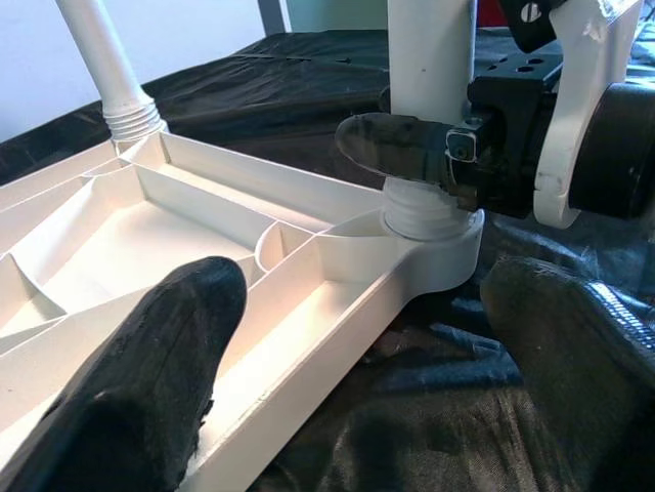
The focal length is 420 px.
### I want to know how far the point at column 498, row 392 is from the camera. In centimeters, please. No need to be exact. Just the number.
16

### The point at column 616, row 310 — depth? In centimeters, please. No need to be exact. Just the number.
7

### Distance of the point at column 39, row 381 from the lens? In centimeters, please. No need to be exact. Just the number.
17

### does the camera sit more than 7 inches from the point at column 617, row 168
nope

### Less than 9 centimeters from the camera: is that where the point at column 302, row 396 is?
nope

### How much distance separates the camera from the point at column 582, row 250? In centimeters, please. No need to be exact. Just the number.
22

